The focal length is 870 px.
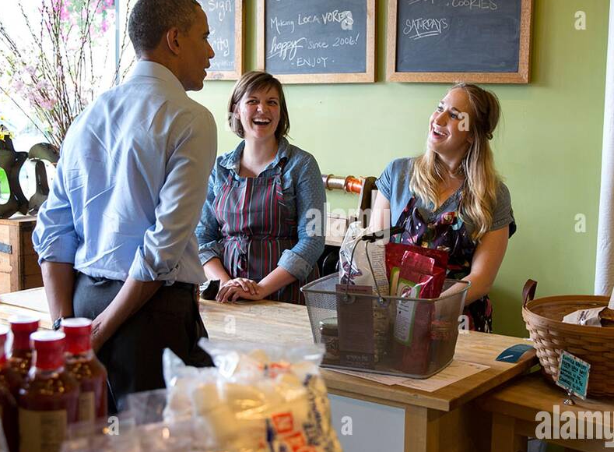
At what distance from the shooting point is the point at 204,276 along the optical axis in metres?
2.10

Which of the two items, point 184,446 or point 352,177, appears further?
point 352,177

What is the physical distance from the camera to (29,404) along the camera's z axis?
3.49 ft

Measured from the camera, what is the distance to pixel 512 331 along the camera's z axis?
12.3 ft

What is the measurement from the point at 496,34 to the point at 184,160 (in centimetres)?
214

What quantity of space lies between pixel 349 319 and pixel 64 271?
2.31 feet

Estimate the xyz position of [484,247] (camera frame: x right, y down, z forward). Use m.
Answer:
(0.58, 0.07, 2.82)

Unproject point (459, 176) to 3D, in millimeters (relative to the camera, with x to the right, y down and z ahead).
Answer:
(508, -164, 2892)

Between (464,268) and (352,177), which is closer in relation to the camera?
(464,268)

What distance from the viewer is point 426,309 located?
1884mm

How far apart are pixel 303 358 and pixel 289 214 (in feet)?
6.63

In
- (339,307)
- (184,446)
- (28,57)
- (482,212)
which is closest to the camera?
(184,446)

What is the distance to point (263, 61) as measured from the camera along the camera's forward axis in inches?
177

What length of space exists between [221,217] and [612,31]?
1.64 m

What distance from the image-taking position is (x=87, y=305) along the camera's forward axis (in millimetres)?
2087

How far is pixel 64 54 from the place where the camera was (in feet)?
15.7

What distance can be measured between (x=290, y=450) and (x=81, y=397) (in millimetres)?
293

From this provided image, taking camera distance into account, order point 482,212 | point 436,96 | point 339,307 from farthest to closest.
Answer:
point 436,96 → point 482,212 → point 339,307

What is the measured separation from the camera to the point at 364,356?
1971 millimetres

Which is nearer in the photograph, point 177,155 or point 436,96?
point 177,155

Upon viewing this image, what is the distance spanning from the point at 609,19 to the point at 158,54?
6.60 ft

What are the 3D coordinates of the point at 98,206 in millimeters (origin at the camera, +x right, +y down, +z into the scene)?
(-482, -45, 2052)

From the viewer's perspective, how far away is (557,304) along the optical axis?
2.23 metres
